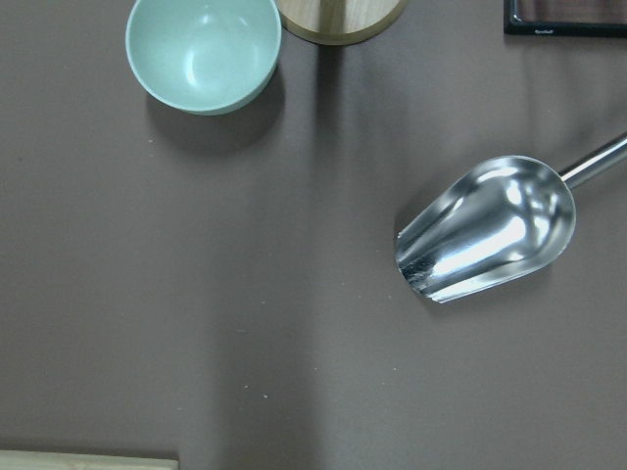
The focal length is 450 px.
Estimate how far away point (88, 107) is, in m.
0.447
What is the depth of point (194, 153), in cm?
43.5
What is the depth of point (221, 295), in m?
0.419
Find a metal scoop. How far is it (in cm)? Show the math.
Location: (504, 220)
Edges: (496, 158), (537, 268)
Size in the image = sqrt((537 - 496)^2 + (268 - 158)^2) = 117 px
True size ≈ 9.8 cm
Depth = focal length * true size / size in the image = 450 * 9.8 / 117 = 37.7 cm
